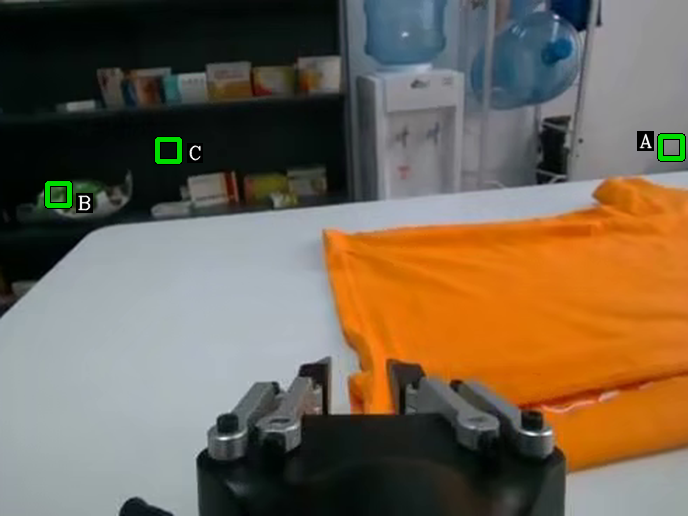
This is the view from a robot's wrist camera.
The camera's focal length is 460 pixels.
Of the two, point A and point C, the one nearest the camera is point C.
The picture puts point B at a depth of 1.5 m.
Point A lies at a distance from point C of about 2.1 m.
